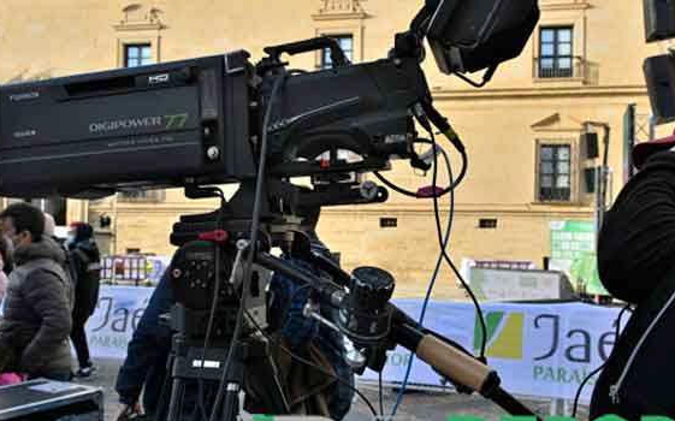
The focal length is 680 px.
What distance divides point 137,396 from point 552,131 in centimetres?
2250

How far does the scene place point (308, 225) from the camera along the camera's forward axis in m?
2.02

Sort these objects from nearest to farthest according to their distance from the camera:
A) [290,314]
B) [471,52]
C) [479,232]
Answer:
[471,52] < [290,314] < [479,232]

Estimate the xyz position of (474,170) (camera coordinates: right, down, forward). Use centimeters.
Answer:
(469, -137, 2367)

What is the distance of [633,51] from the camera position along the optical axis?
23.1 meters

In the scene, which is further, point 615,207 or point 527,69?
point 527,69

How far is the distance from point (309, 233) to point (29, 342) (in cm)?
271

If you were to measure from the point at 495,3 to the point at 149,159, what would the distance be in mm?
901

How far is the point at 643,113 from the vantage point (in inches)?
898

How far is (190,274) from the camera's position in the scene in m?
1.65

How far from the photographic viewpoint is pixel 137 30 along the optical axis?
25.3 metres

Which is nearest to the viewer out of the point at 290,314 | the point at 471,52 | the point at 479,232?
the point at 471,52

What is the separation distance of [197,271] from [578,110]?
23590mm

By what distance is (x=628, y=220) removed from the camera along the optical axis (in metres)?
1.64

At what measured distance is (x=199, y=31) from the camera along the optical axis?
24931 mm

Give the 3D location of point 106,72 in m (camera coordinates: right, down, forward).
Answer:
(-0.58, -0.35, 1.69)

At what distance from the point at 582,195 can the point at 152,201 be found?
1499cm

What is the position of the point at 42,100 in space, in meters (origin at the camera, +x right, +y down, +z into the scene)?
(-0.77, -0.29, 1.75)

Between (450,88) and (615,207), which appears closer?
(615,207)

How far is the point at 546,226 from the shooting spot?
2283cm

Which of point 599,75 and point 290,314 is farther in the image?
point 599,75

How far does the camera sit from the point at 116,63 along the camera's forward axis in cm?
2510

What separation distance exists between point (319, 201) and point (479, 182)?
22208mm
